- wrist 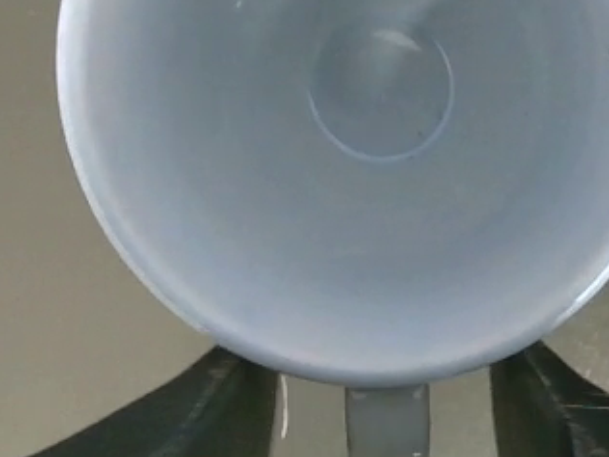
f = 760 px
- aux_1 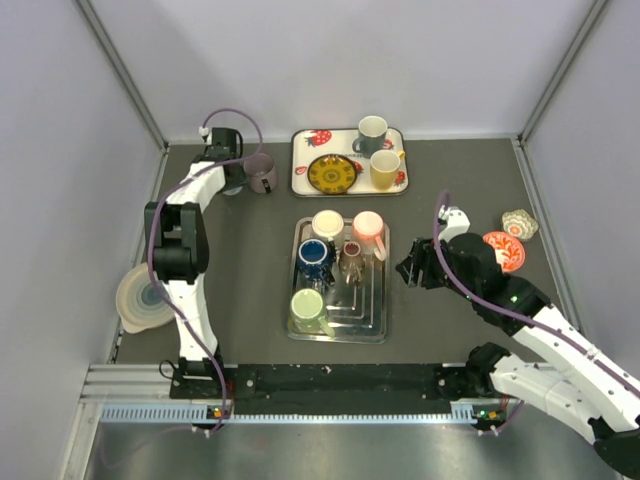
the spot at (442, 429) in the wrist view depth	8.1 inches
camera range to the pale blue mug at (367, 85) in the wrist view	5.5 inches
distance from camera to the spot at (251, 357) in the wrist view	4.2 inches
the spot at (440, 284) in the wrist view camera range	4.4 inches
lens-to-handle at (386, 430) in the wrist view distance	4.8 inches
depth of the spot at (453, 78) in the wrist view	5.3 inches
